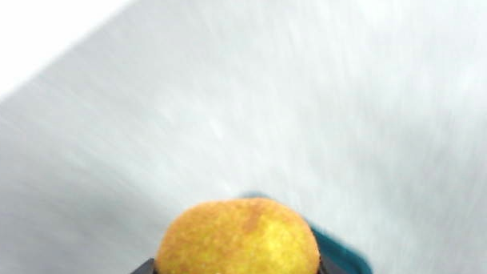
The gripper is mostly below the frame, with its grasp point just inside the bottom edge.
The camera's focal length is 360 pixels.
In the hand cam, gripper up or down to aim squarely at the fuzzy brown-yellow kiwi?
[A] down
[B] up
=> B
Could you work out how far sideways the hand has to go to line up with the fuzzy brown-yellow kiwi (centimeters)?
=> 0.1 cm left
